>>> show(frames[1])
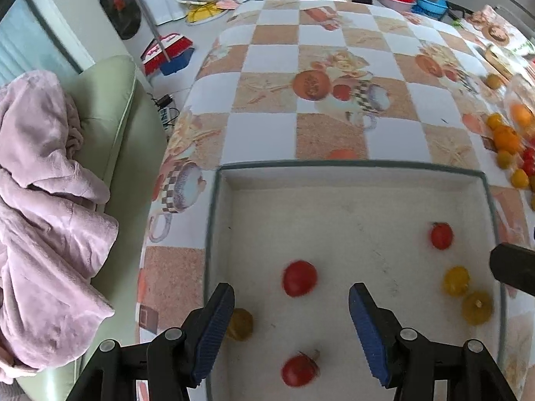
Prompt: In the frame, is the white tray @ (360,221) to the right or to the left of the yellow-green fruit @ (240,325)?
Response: right

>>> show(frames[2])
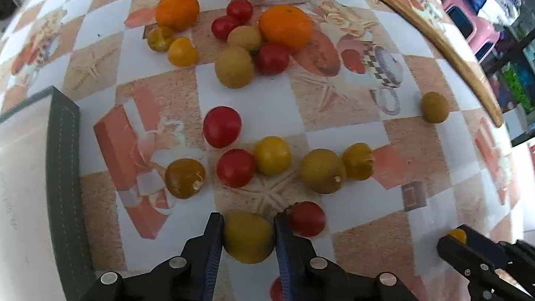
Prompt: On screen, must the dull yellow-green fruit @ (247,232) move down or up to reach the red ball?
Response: up

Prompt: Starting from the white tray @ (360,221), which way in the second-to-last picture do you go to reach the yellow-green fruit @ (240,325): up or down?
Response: down

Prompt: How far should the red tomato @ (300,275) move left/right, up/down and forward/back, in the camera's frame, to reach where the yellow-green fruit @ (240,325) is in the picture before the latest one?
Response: left 3.8 centimetres, then down 3.4 centimetres, then back 0.3 centimetres

